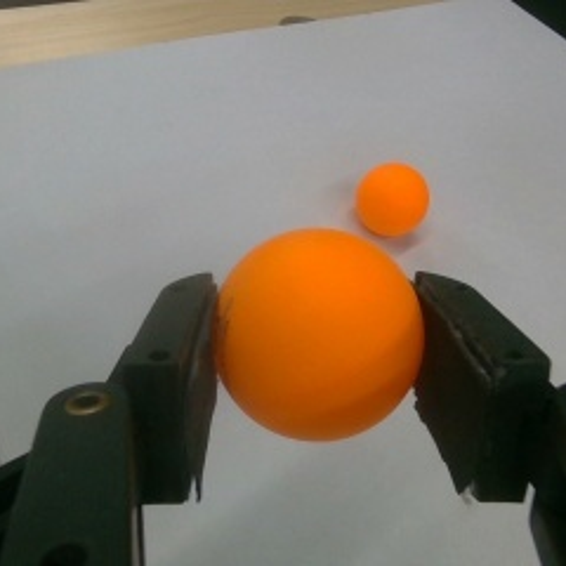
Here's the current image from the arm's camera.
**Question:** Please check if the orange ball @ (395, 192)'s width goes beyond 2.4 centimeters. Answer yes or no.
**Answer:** Yes

